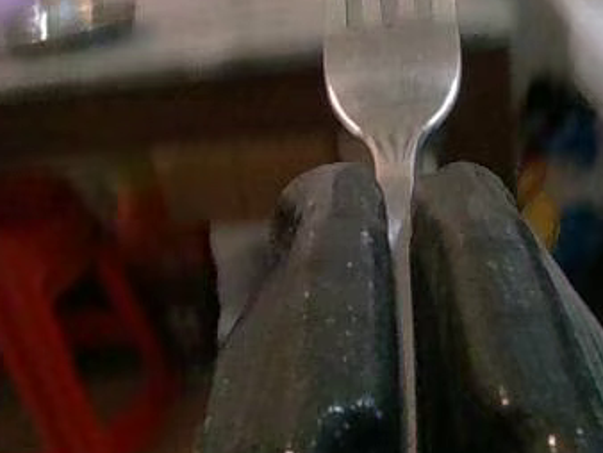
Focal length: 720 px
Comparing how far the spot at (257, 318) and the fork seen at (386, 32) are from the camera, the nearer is the spot at (257, 318).
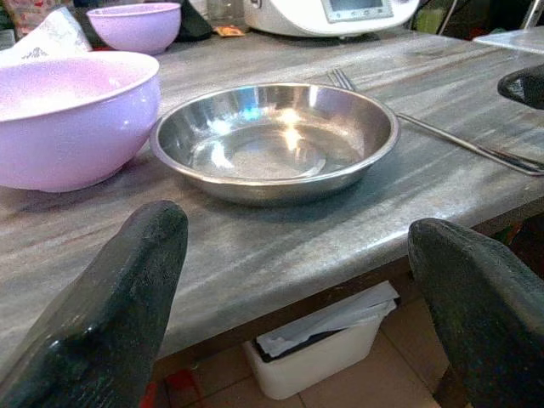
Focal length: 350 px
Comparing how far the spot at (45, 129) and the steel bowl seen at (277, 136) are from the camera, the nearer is the spot at (45, 129).
